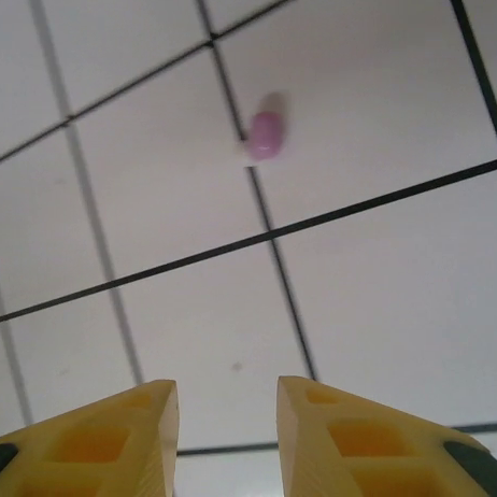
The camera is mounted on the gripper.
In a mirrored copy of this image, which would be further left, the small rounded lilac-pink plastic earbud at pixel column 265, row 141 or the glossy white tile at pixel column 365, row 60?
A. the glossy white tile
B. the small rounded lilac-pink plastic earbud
A. the glossy white tile
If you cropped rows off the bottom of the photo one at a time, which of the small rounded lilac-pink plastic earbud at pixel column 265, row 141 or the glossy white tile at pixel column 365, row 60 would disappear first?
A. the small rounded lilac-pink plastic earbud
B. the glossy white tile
A. the small rounded lilac-pink plastic earbud
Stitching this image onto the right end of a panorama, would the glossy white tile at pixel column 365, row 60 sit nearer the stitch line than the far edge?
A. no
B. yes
A. no
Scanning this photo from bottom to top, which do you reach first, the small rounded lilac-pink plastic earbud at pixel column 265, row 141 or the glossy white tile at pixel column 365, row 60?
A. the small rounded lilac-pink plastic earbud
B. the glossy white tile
A. the small rounded lilac-pink plastic earbud
